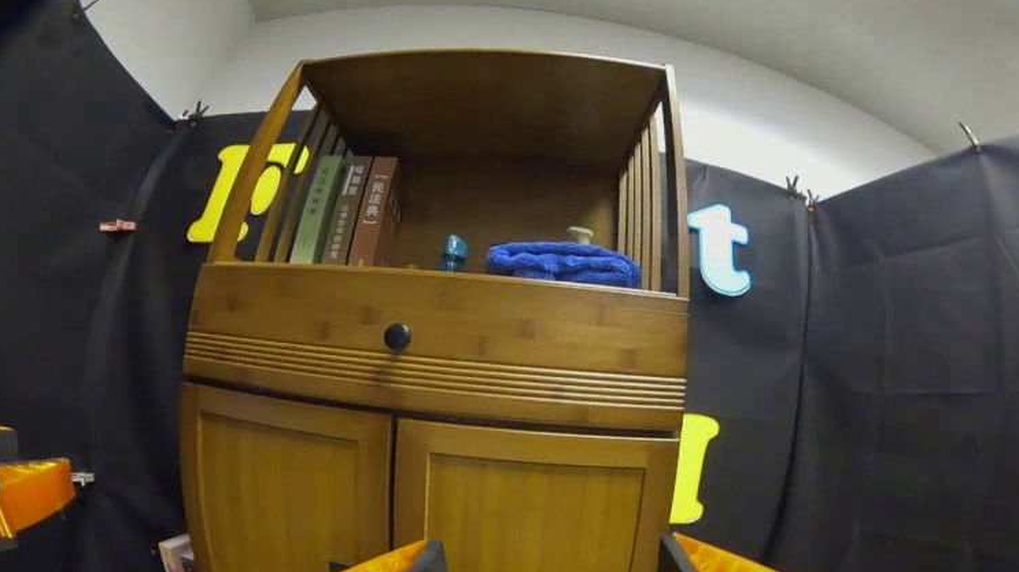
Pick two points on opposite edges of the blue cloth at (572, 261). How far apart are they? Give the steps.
Physical size ≈ 17.1 cm
Edge pixels: (488, 254), (639, 268)
Apparent size = √((639 − 488)² + (268 − 254)²) = 152 px
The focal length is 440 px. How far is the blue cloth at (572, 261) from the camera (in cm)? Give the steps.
Distance from the camera = focal length × physical size ÷ apparent size = 440 × 17.1 ÷ 152 = 49.5 cm
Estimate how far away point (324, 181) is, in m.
0.570
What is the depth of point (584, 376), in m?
0.405
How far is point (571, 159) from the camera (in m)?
0.793
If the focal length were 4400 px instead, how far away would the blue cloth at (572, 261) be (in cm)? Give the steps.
Distance from the camera = focal length × physical size ÷ apparent size = 4400 × 17.1 ÷ 152 = 495.0 cm
